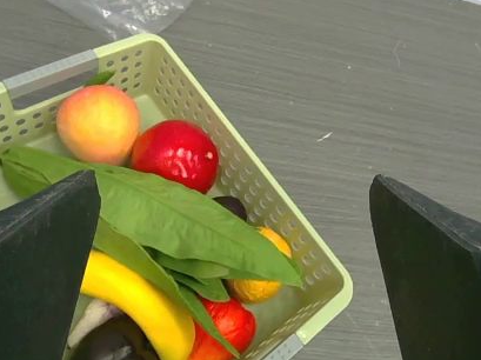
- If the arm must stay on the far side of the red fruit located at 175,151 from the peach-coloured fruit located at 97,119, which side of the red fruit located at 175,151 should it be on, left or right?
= right
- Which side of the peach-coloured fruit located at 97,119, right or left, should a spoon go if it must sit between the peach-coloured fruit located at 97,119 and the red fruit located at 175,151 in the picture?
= right
